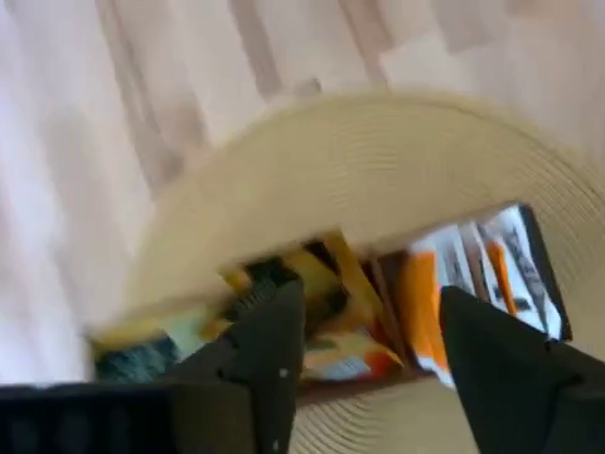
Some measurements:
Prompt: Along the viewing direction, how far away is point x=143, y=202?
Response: 0.318 metres

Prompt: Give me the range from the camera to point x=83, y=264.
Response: 0.336 metres

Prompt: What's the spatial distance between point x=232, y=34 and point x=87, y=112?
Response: 0.130 metres

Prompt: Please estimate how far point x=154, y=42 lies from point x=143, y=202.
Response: 0.120 metres

